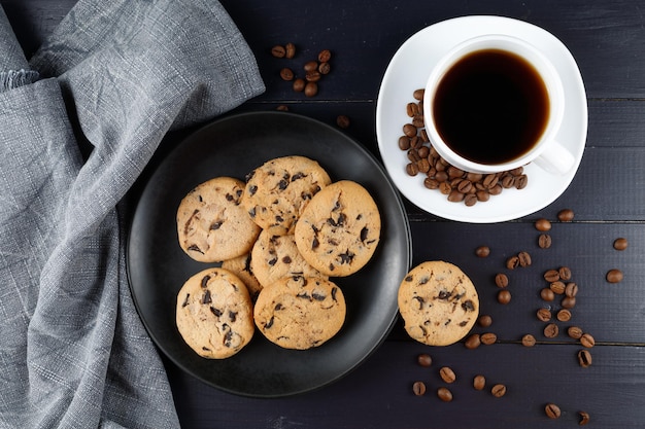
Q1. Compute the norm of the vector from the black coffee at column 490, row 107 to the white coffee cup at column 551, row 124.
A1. I get 49 millimeters.

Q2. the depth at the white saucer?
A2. 654 millimeters from the camera.

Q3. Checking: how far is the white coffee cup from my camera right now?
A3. Depth: 607 millimeters.

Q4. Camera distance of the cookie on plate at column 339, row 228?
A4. It's 658 millimeters away.

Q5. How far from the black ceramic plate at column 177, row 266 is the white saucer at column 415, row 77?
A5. roughly 220 millimeters

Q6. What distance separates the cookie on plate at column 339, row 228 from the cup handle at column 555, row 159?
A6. That's roughly 153 millimeters.

